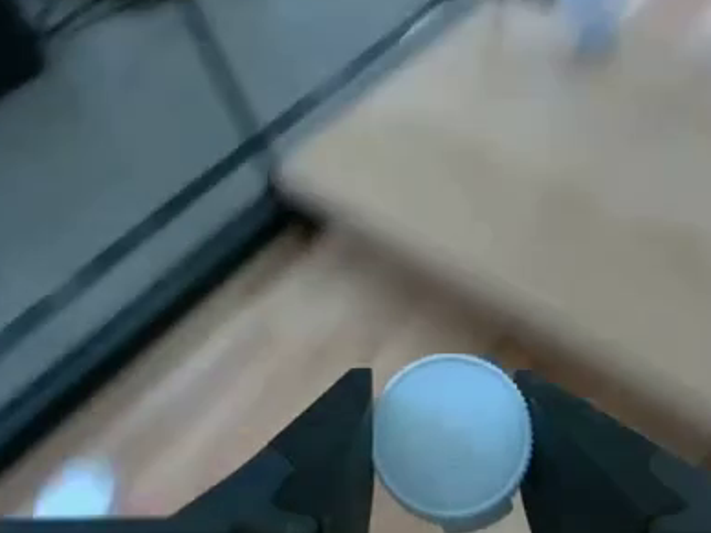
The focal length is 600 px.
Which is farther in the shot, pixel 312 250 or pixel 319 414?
pixel 312 250

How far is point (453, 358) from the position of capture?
0.328 ft

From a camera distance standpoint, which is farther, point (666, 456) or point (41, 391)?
point (41, 391)

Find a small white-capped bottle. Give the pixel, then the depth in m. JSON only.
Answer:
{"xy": [449, 438], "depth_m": 0.092}

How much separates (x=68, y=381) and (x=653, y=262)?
260 millimetres

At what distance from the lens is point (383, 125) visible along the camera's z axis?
1.021ft

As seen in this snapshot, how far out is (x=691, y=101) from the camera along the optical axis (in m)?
0.28

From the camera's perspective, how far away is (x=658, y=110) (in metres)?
0.28

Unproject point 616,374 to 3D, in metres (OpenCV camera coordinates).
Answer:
(0.090, 0.037, 0.198)

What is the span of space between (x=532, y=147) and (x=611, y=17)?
0.280ft

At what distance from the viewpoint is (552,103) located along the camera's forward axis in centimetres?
29.8

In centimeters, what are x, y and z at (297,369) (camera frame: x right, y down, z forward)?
(-2.7, 4.8, 27.6)

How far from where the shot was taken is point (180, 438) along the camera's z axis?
264 mm

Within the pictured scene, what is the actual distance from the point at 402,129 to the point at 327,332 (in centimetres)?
11.1

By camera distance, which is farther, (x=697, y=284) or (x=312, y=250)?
(x=312, y=250)

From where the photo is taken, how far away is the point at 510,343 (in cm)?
26.2

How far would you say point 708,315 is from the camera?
0.20 m

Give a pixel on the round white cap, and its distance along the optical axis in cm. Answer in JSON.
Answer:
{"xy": [449, 398], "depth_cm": 9.6}

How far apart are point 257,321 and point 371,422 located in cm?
21.3
